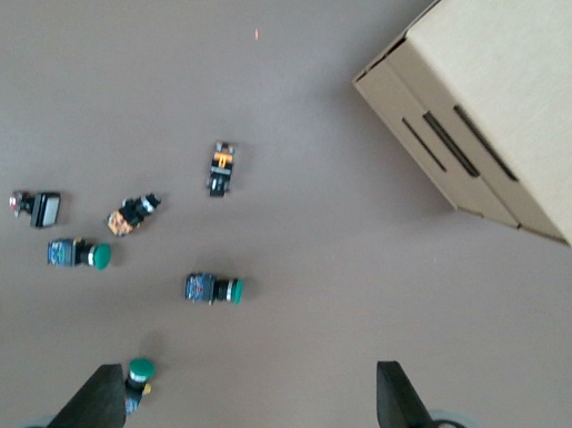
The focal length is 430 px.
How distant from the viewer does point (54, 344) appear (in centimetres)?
64.4

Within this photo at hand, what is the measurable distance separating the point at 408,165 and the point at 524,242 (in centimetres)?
21.5

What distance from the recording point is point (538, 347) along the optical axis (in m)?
0.671

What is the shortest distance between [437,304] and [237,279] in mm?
305

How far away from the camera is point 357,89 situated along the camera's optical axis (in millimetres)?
604

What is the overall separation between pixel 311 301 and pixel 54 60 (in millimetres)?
501

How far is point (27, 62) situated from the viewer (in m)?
0.585

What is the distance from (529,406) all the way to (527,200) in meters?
0.464

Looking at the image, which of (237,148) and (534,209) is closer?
(534,209)

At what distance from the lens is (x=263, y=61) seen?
595mm

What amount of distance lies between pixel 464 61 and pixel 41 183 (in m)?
0.566

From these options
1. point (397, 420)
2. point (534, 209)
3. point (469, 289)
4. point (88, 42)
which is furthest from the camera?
point (469, 289)

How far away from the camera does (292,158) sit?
2.020 ft

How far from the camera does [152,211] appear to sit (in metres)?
0.600

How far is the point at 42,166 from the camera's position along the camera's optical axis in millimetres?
606

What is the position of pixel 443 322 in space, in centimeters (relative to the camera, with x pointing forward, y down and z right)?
(66.0, 16.6, 24.1)

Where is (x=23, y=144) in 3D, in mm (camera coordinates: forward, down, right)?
(601, -99, -373)

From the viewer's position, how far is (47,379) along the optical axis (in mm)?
651

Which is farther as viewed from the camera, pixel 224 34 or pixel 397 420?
pixel 224 34

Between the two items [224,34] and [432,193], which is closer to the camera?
[224,34]

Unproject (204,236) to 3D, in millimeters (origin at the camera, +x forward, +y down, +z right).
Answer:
(628, 33, -119)

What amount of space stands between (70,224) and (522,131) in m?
0.580

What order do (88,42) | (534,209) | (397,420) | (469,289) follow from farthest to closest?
(469,289) → (88,42) → (534,209) → (397,420)
